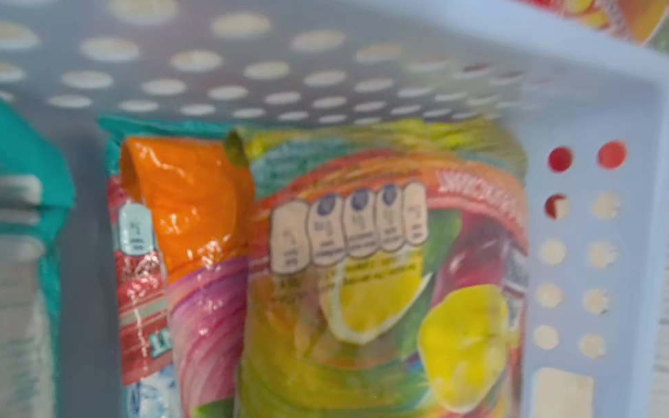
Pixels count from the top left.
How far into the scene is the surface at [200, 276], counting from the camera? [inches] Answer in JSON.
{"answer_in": 3.7}
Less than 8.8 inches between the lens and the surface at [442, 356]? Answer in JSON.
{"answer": true}
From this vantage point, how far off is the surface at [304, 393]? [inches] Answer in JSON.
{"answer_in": 3.5}
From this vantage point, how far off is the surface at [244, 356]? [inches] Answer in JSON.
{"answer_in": 3.7}
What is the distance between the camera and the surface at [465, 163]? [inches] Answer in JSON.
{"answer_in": 4.6}
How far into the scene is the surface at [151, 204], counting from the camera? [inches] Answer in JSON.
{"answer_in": 3.6}
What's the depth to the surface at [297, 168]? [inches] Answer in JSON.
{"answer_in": 3.8}
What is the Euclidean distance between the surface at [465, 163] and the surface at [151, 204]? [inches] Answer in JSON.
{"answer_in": 2.9}
